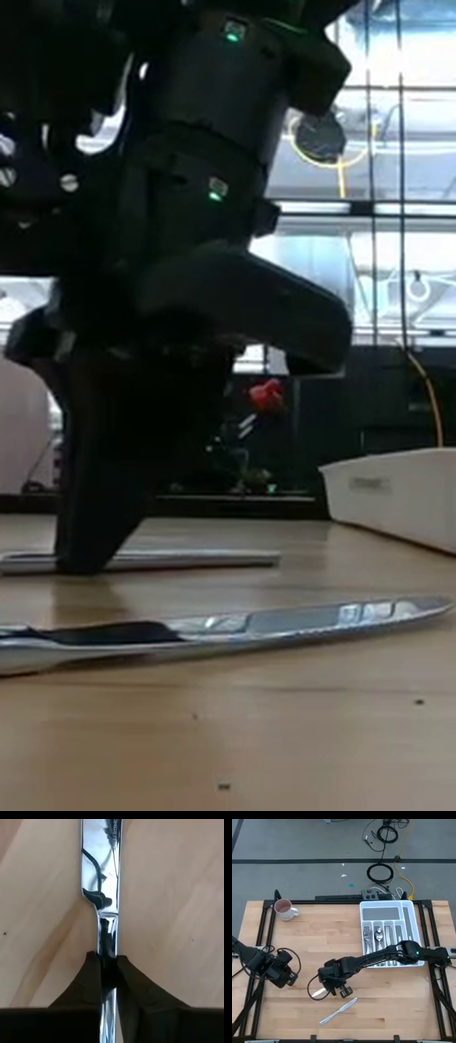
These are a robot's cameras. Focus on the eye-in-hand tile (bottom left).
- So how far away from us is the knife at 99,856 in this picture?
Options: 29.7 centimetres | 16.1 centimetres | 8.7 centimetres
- 8.7 centimetres
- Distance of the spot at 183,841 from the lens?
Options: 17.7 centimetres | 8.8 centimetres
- 8.8 centimetres
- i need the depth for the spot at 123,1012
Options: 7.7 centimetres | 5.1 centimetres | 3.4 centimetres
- 7.7 centimetres
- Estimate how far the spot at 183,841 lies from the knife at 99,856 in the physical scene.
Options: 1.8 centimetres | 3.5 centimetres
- 3.5 centimetres
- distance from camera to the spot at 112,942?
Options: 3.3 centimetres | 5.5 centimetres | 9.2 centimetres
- 9.2 centimetres
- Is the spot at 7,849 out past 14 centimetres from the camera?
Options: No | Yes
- No
